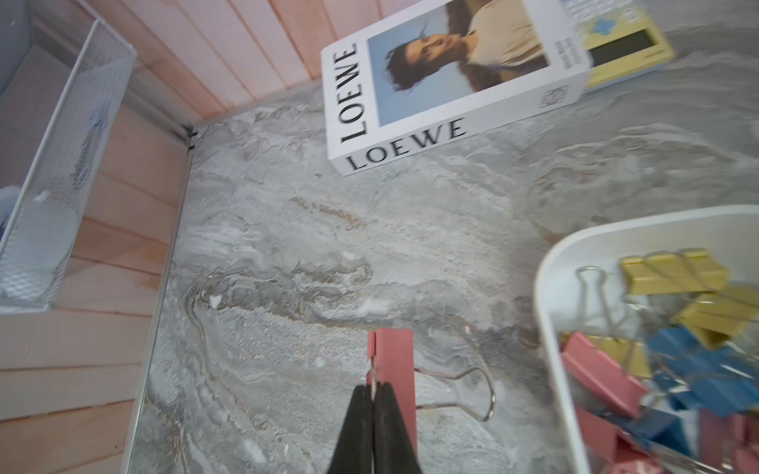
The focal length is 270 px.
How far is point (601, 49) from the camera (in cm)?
26.0
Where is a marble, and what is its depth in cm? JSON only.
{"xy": [312, 257], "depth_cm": 32.3}
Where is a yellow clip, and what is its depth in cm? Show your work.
Location: (660, 273)
Edge pixels: (674, 253), (677, 292)
Size in the image = sqrt((677 - 674)^2 + (292 - 253)^2) = 39 px
True size ≈ 2.8 cm
Depth = focal length * true size / size in the image = 270 * 2.8 / 39 = 19.4 cm
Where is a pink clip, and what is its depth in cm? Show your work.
Location: (589, 362)
Edge pixels: (592, 391), (616, 362)
Size in the image = sqrt((616 - 592)^2 + (391 - 362)^2) = 38 px
True size ≈ 2.7 cm
Depth = focal length * true size / size in the image = 270 * 2.7 / 38 = 19.2 cm
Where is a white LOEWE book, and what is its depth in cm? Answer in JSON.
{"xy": [452, 70], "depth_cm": 28.1}
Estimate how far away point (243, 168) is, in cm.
40.8
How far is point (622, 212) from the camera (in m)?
0.233
